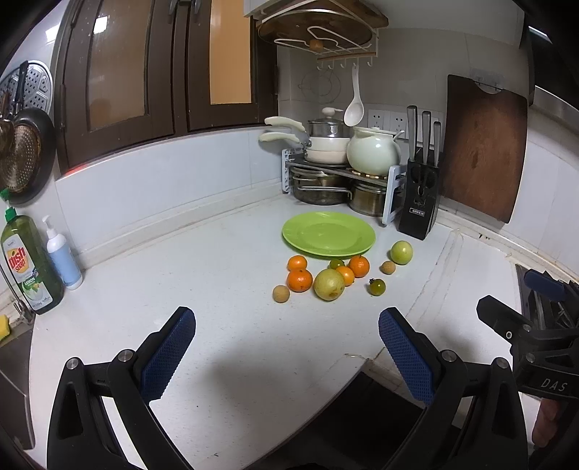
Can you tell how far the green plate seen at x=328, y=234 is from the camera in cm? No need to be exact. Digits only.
53
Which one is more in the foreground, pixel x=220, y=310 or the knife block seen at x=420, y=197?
pixel x=220, y=310
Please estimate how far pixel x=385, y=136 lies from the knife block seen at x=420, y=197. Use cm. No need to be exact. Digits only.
18
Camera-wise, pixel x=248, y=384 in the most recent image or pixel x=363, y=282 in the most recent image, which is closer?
pixel x=248, y=384 in the most recent image
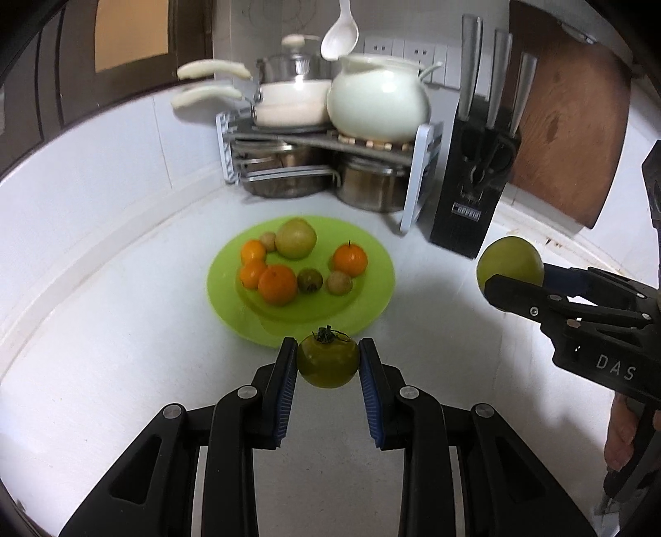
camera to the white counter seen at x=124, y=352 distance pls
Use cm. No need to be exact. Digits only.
21
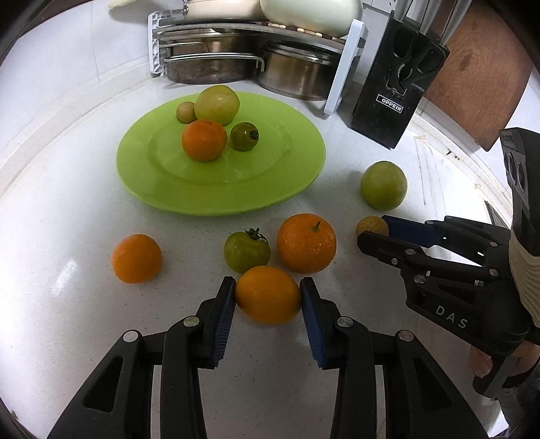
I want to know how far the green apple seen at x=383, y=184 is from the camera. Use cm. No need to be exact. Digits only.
17
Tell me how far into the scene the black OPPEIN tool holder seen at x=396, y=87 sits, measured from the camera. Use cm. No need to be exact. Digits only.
21
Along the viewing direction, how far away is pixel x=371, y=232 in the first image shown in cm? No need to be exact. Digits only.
51
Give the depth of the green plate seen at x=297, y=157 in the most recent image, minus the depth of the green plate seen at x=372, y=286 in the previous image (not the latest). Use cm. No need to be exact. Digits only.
-8
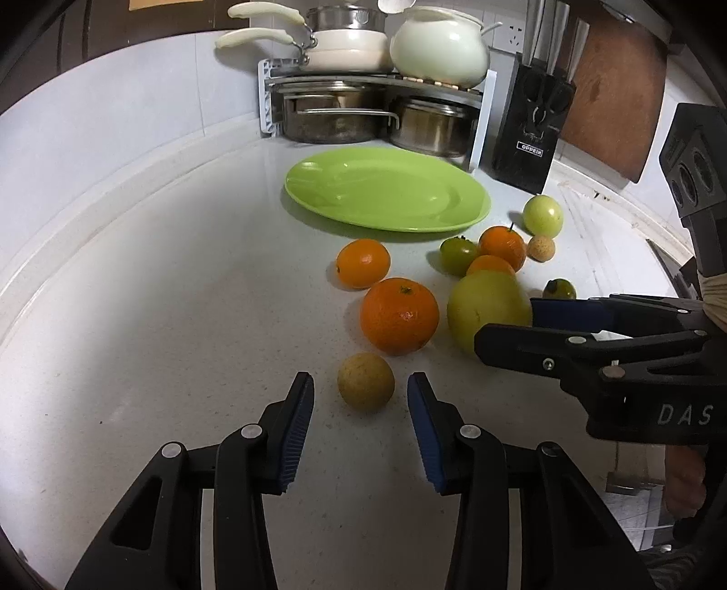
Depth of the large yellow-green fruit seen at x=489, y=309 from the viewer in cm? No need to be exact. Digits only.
13
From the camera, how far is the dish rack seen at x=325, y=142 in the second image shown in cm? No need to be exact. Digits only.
33
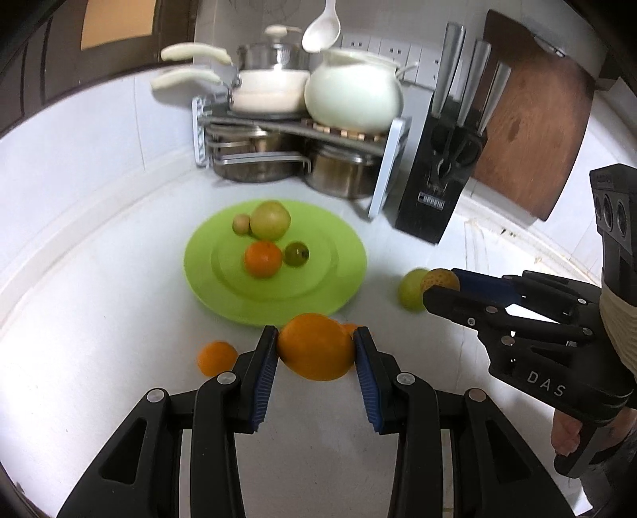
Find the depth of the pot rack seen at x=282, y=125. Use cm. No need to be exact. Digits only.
33
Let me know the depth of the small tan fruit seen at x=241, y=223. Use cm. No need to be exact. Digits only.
30
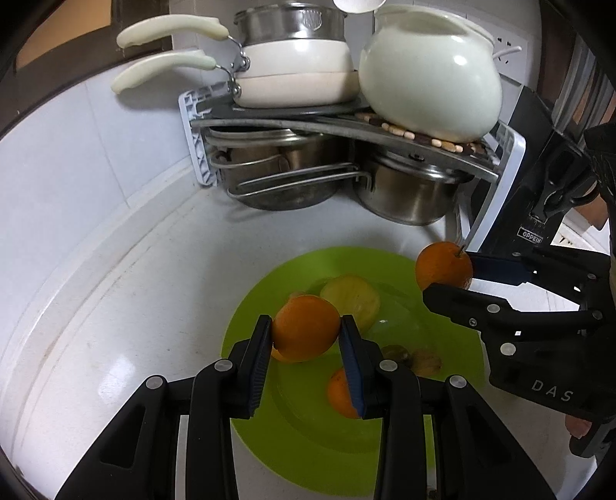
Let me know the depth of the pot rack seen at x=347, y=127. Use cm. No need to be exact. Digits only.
19
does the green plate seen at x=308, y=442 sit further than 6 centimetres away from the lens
Yes.
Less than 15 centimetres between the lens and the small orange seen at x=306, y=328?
Yes.
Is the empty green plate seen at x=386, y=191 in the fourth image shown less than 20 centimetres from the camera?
No.
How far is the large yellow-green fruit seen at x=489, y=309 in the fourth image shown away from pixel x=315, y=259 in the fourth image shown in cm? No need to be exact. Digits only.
13
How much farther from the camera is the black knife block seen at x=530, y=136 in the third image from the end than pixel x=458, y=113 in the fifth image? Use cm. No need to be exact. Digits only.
7
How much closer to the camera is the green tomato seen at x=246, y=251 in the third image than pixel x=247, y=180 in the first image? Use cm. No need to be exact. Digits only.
58
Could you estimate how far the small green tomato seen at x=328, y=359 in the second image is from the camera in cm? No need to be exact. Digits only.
10
